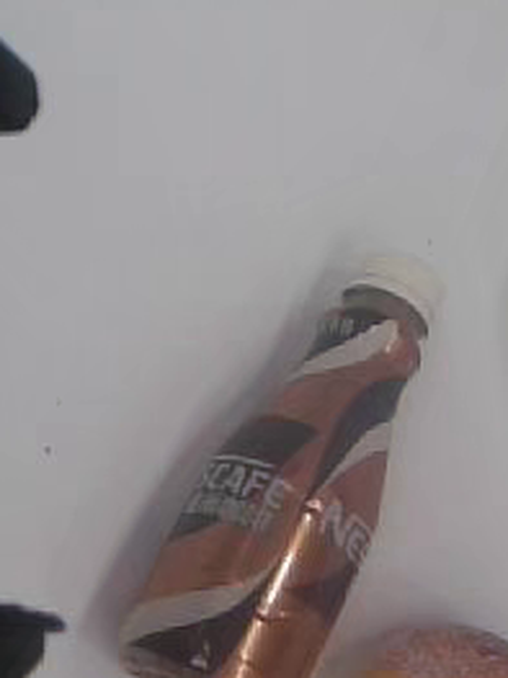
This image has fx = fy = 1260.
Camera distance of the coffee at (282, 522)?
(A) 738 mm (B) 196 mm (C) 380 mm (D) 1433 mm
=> (C) 380 mm
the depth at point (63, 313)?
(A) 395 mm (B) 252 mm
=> (A) 395 mm
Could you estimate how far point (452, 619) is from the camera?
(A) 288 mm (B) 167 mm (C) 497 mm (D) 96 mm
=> (C) 497 mm
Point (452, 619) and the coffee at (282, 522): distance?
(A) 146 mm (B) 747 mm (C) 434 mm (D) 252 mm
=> (A) 146 mm
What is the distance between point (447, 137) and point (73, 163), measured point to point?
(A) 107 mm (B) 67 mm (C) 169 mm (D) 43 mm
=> (C) 169 mm
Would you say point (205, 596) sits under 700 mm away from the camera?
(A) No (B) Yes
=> (B) Yes
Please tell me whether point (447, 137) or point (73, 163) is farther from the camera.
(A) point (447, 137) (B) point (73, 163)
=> (A) point (447, 137)
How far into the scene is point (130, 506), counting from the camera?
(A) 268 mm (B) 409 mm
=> (B) 409 mm
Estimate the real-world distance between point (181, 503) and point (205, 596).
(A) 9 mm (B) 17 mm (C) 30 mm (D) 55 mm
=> (D) 55 mm
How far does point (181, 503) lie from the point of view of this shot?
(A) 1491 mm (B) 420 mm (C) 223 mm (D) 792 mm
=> (B) 420 mm
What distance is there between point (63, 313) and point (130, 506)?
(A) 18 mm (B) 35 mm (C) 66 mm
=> (C) 66 mm
